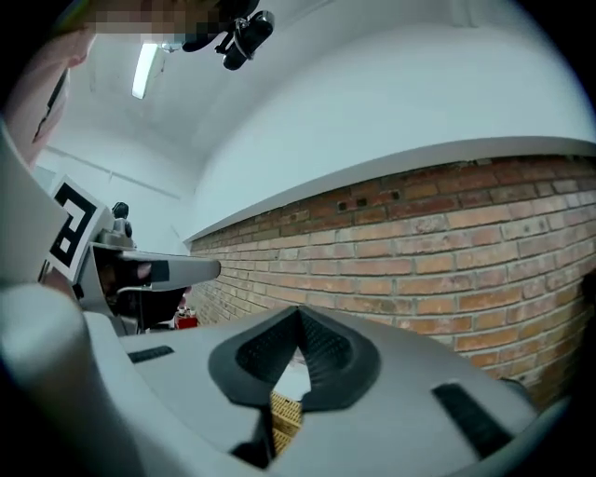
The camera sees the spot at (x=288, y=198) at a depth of 59 cm.
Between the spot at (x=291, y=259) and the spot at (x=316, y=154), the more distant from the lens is the spot at (x=291, y=259).
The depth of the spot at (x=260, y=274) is 71 cm.
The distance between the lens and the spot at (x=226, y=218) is 84 cm.
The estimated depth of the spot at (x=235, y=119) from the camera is 161 cm.
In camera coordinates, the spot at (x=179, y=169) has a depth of 186 cm.
